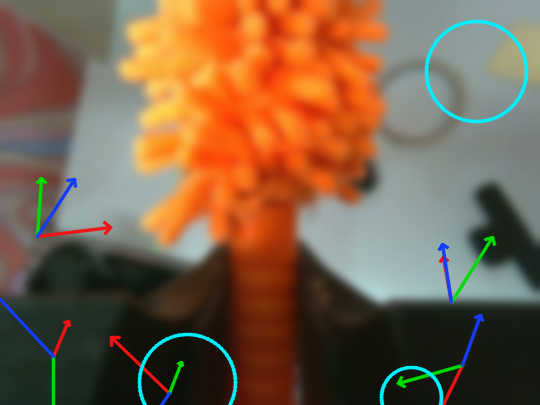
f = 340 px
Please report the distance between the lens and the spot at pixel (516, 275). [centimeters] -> Approx. 29.3cm
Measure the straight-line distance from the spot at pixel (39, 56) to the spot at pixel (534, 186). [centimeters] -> Approx. 77.9cm
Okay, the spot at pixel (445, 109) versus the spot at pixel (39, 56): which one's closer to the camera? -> The spot at pixel (445, 109)
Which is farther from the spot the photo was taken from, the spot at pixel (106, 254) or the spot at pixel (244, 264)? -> The spot at pixel (106, 254)
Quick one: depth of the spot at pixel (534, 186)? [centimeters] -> Approx. 29.5cm
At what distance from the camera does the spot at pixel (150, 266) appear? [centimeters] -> Approx. 47.4cm
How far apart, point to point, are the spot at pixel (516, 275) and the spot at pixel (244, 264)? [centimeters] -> Approx. 29.4cm
